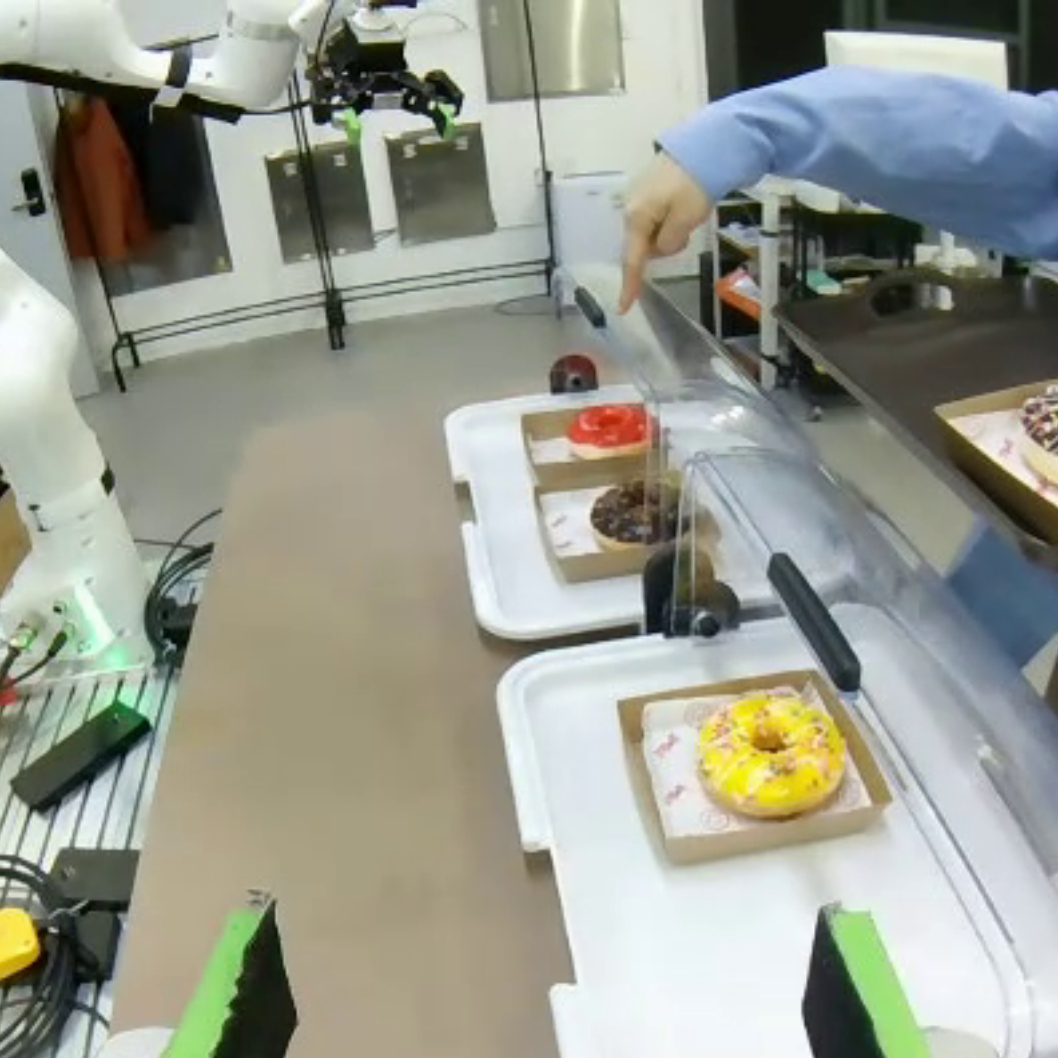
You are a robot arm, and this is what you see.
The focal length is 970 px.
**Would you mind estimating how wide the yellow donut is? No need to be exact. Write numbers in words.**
Nine centimetres.

